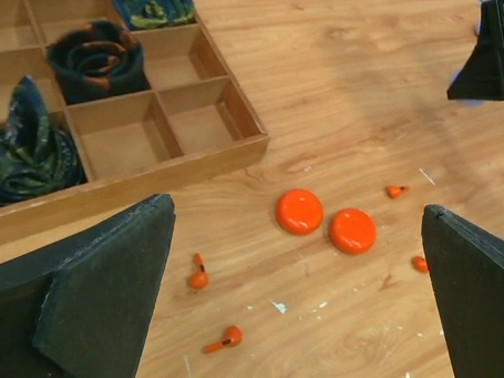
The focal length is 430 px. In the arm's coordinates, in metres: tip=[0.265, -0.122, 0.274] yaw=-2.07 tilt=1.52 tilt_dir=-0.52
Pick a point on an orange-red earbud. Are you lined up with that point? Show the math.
Orange-red earbud: pixel (234, 335)
Going straight down, the gripper lands at: (210, 361)
Gap right in the image ≈ 0.016 m
Gap up in the image ≈ 0.019 m
Image right, in the arm's axes = (cos(yaw), sin(yaw)) = (cos(-2.07), sin(-2.07)) = (-0.479, -0.878)
Image up, in the arm's axes = (-sin(yaw), cos(yaw)) = (0.878, -0.479)
Move = gap right × image right + gap up × image up = 0.016 × (-0.479, -0.878) + 0.019 × (0.878, -0.479) = (0.009, -0.023) m
Target = tip + move = (0.265, -0.122) + (0.009, -0.023) = (0.274, -0.145) m
Distance to move = √(0.009² + (-0.023)²) = 0.025 m
Lined up (within 0.02 m)? 0.025 ≥ 0.02, so no
